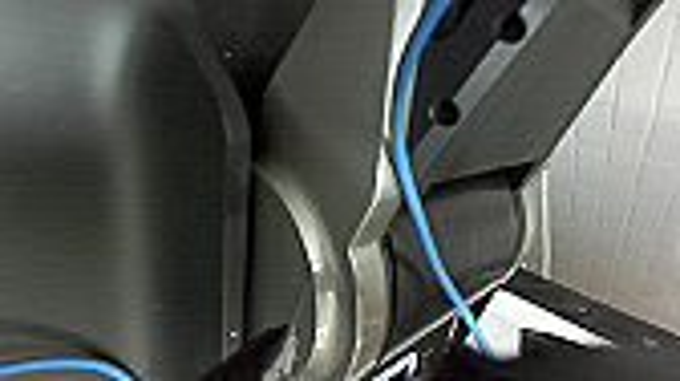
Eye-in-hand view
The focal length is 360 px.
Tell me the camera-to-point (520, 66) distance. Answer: about 112mm
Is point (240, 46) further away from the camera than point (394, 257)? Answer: yes
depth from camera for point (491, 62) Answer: about 108mm
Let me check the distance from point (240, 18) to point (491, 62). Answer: about 156mm
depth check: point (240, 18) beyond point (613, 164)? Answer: no
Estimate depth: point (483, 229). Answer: about 187mm
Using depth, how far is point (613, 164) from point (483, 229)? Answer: about 1059mm
